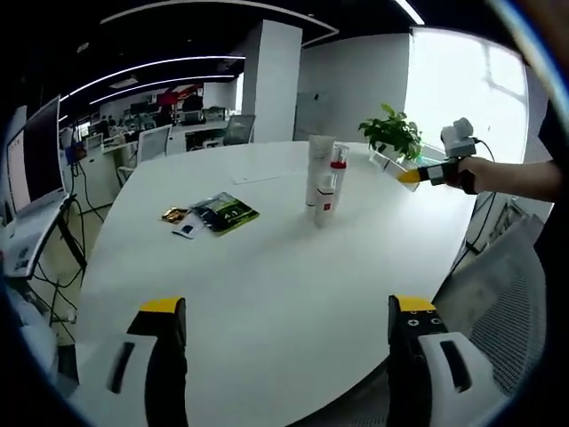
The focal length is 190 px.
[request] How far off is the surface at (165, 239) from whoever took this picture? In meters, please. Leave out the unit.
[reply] 0.327
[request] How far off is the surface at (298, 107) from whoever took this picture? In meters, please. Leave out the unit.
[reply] 3.352
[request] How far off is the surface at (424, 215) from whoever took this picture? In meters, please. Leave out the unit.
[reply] 0.485
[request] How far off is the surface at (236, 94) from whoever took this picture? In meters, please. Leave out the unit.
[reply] 4.872
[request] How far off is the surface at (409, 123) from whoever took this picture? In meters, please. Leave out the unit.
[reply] 0.877
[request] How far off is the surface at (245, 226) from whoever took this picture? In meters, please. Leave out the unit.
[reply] 0.389
